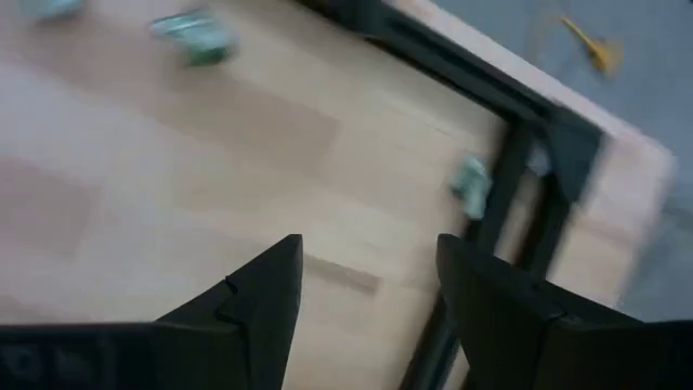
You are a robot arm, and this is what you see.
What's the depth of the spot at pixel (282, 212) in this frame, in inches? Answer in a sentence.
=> The spot at pixel (282, 212) has a depth from the camera of 8.8 inches.
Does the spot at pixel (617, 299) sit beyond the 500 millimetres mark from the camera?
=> No.
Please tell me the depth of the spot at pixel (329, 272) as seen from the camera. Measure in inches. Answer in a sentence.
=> Relative to the camera, the spot at pixel (329, 272) sits at a depth of 9.4 inches.
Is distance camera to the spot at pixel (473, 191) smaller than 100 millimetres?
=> No.
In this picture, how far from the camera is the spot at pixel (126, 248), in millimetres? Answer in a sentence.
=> From where the picture was taken, the spot at pixel (126, 248) is about 202 millimetres away.
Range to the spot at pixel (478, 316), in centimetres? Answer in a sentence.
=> The spot at pixel (478, 316) sits 8.3 centimetres from the camera.
